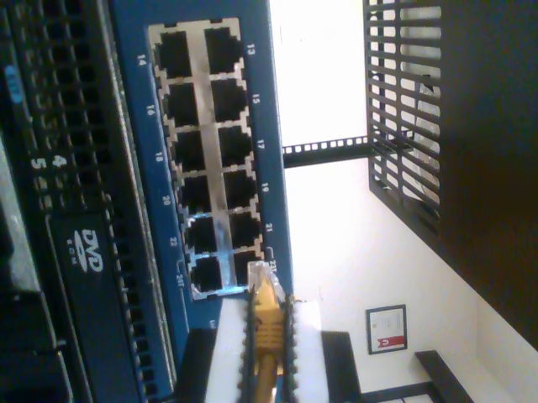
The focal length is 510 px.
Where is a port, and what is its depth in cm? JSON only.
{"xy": [236, 144], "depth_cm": 15.9}
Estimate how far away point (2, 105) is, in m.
0.13
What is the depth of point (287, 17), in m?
2.08
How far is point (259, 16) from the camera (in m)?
0.15
